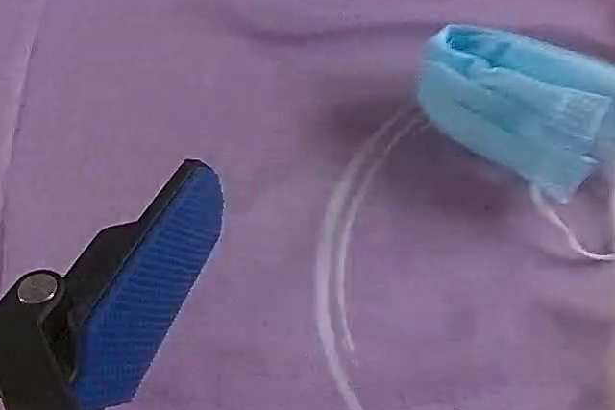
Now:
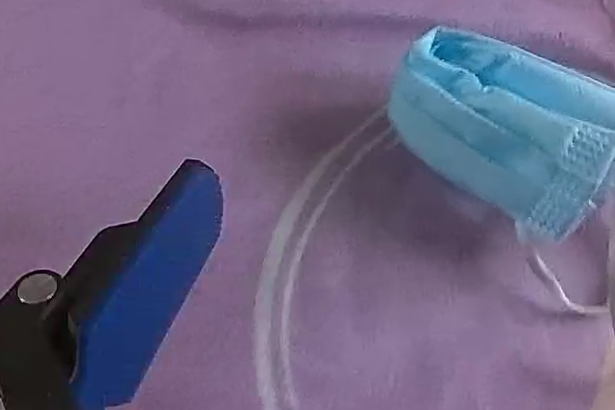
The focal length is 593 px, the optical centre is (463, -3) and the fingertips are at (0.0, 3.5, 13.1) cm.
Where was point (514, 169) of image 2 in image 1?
[522, 136]
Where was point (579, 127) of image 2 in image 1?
[570, 94]
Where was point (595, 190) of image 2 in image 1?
[589, 146]
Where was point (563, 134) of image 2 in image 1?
[556, 101]
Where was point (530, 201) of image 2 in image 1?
[536, 161]
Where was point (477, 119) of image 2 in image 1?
[487, 95]
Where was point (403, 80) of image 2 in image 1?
[425, 69]
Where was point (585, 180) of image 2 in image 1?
[580, 139]
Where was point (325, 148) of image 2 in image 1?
[369, 132]
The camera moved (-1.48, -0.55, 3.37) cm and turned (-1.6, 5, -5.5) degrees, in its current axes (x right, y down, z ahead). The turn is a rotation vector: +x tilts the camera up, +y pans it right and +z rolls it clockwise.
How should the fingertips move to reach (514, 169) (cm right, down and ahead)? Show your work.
Match in image 1: (522, 136)
Lens distortion: small
Without the rotation = (522, 136) rotated by (1.6, -5, 5.5) degrees = (457, 121)
Parallax in x = 457 - 514 = -57 px
Pixels from centre = 457 - 463 = -6 px
Depth = (focal length * move right - pixels from centre * move ahead) / parallax = (593 * (-1.48) - (-6) * 3.37) / (-57) = (-877.64 - (-20.22)) / (-57) = -857.42 / (-57) = 15.0 cm
Right of the camera = (x - centre x) * depth / focal length = (514 - 463) * 15.0 / 593 = 1.3 cm
Down from the camera = (y - centre y) * depth / focal length = (169 - (-3)) * 15.0 / 593 = 4.4 cm
From the fingertips = (right, down, depth) - fingertips = (1.3, 4.4, 15.0) - (0.0, 3.5, 13.1) = (1.3, 0.9, 1.9) cm
Between the fingers? no
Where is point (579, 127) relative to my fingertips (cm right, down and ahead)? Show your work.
Match in image 1: (570, 94)
Lens distortion: small
Without the rotation = (570, 94) rotated by (1.6, -5, 5.5) degrees = (508, 83)
Parallax in x = 508 - 579 = -71 px
Pixels from centre = 508 - 463 = 45 px
Depth = (focal length * move right - pixels from centre * move ahead) / parallax = (593 * (-1.48) - 45 * 3.37) / (-71) = (-877.64 - 151.65) / (-71) = -1029.29 / (-71) = 14.5 cm
Right of the camera = (x - centre x) * depth / focal length = (579 - 463) * 14.5 / 593 = 2.8 cm
Down from the camera = (y - centre y) * depth / focal length = (127 - (-3)) * 14.5 / 593 = 3.2 cm
From the fingertips = (right, down, depth) - fingertips = (2.8, 3.2, 14.5) - (0.0, 3.5, 13.1) = (2.8, -0.3, 1.4) cm
Between the fingers? maybe
